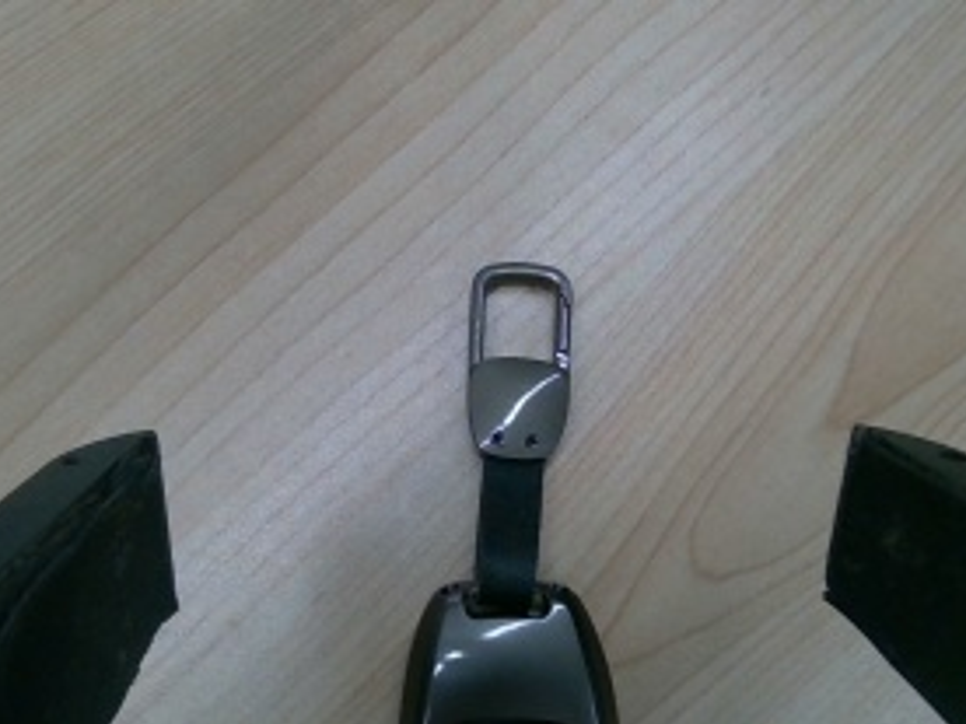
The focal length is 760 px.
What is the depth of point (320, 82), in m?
0.174
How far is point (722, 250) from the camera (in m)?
0.164
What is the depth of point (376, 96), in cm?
17.3
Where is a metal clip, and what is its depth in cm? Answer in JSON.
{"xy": [516, 386], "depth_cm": 15.3}
